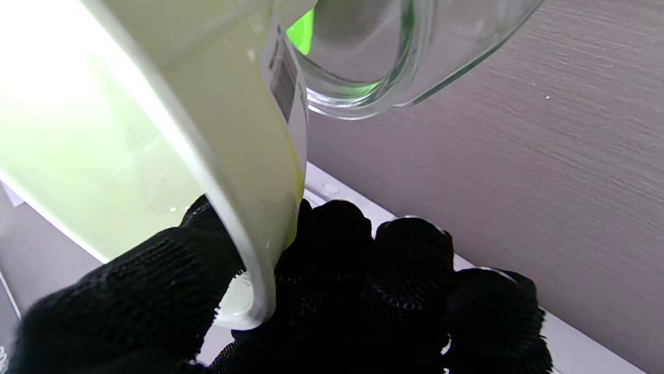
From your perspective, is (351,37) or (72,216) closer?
(72,216)

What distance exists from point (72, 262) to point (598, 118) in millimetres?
543

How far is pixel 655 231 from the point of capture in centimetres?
23.4

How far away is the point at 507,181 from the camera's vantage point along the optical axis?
29.9 centimetres

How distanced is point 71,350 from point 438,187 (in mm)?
362

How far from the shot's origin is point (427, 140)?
13.19 inches

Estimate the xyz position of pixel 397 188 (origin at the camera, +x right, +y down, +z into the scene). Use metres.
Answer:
(0.084, 0.003, 0.439)

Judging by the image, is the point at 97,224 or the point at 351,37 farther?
the point at 351,37

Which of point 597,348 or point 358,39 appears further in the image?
point 597,348

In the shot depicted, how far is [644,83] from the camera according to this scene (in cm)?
18.6

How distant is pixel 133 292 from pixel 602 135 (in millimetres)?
265

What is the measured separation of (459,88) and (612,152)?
0.11 metres

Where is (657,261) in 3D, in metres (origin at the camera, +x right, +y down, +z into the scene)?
(0.235, 0.054, 0.248)

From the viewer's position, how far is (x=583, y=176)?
24.6 centimetres

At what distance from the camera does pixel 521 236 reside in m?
0.33

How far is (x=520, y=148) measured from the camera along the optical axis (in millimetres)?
267

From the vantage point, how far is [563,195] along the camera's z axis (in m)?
0.27

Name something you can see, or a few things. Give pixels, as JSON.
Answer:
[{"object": "jar", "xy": [416, 51]}, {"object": "funnel", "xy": [174, 98]}]
